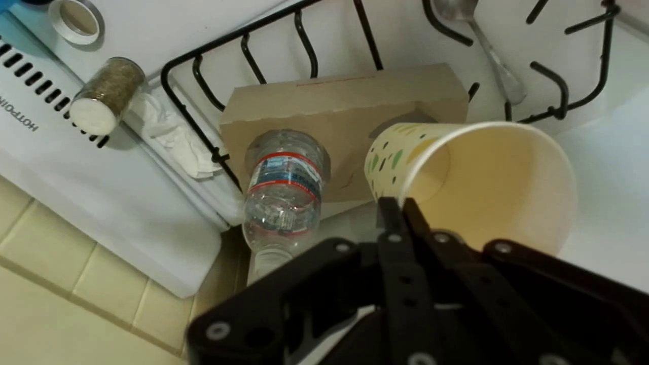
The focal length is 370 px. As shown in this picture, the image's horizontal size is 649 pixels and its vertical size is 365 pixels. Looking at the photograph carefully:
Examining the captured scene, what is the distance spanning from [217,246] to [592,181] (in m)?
0.497

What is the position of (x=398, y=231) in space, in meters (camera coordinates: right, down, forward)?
(0.026, 0.017, 0.133)

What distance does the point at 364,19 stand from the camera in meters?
0.362

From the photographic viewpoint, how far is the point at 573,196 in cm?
18.3

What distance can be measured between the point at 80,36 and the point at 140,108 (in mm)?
90

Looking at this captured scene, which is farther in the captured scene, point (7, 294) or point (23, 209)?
point (23, 209)

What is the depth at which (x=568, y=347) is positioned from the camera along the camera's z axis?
0.074 metres

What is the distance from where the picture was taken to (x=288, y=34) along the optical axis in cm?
38.5

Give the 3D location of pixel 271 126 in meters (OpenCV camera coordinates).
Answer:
(-0.049, -0.050, 0.324)

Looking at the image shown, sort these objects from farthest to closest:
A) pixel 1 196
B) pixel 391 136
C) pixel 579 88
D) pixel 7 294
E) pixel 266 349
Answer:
pixel 579 88, pixel 1 196, pixel 7 294, pixel 391 136, pixel 266 349

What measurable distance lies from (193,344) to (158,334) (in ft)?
1.488

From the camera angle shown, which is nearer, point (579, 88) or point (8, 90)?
point (8, 90)

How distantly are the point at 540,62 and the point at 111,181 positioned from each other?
0.493 metres

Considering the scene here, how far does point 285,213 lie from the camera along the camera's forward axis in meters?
0.274

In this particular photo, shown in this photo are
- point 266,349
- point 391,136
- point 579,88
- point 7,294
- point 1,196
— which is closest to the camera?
point 266,349

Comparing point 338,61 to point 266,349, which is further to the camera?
point 338,61

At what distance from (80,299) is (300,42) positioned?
35.7 centimetres

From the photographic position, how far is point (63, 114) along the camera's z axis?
1.297ft

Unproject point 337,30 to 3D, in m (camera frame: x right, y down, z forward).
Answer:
(0.011, -0.158, 0.384)

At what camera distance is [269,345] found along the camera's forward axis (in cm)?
8.6

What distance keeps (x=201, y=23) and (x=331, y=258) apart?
354 mm

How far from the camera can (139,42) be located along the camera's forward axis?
39.3 cm

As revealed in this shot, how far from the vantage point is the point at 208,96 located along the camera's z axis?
1.289 ft
